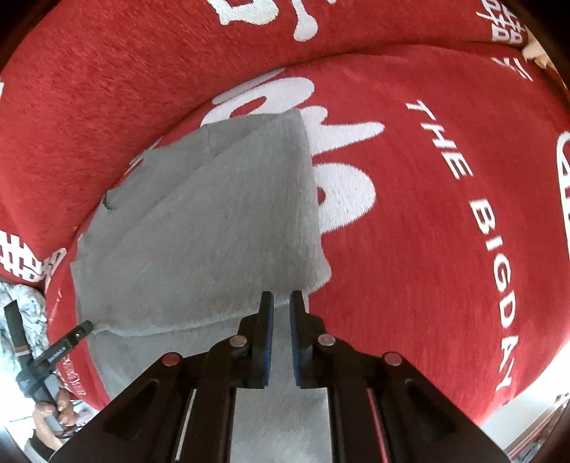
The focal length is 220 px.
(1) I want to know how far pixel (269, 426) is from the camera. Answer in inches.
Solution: The camera is separated from pixel (269, 426) by 4.9 inches.
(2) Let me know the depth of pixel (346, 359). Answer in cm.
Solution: The camera sees pixel (346, 359) at a depth of 6.6 centimetres.
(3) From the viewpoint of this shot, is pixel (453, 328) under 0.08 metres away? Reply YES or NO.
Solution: NO
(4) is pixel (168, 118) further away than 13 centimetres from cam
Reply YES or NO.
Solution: YES
